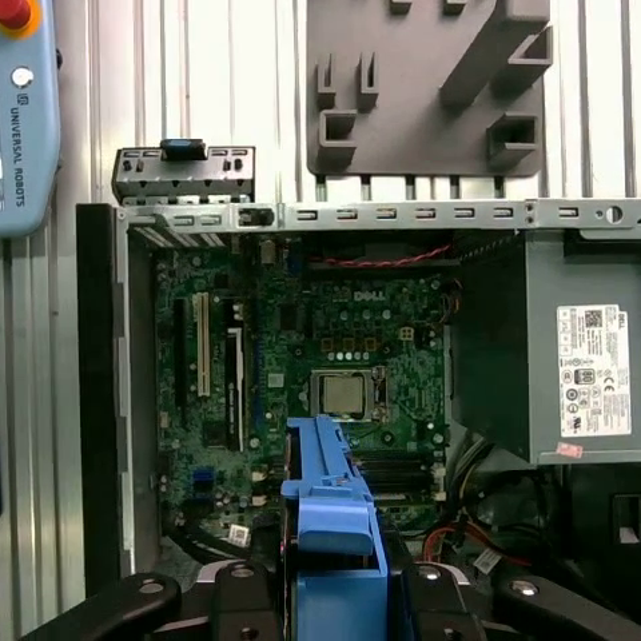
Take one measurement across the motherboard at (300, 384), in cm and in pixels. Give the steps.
True size: about 24.3 cm
Opposite edges: (157, 387), (444, 382)
Size in pixels = sqrt((444 - 157)^2 + (387 - 382)^2) = 287 px
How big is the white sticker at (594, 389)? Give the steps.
True size: about 7.7 cm
Opposite edges: (592, 306), (596, 436)
Size in pixels = sqrt((596 - 592)^2 + (436 - 306)^2) = 130 px
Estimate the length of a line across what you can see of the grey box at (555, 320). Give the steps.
True size: about 13.6 cm
Opposite edges: (553, 231), (559, 462)
Size in pixels = sqrt((559 - 553)^2 + (462 - 231)^2) = 231 px
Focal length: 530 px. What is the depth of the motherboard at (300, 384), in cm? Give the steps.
Depth = focal length * true size / size in pixels = 530 * 24.3 / 287 = 44.9 cm
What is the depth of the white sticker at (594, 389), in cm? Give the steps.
Depth = focal length * true size / size in pixels = 530 * 7.7 / 130 = 31.4 cm
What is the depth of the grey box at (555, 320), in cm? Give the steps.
Depth = focal length * true size / size in pixels = 530 * 13.6 / 231 = 31.2 cm
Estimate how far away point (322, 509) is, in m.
0.126
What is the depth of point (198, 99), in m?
0.463
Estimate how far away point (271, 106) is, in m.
0.464
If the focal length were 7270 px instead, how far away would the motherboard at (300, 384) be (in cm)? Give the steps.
Depth = focal length * true size / size in pixels = 7270 * 24.3 / 287 = 615.5 cm
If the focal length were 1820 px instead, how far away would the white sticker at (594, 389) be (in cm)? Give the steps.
Depth = focal length * true size / size in pixels = 1820 * 7.7 / 130 = 107.8 cm
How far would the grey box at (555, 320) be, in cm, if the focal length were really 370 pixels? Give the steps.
Depth = focal length * true size / size in pixels = 370 * 13.6 / 231 = 21.8 cm
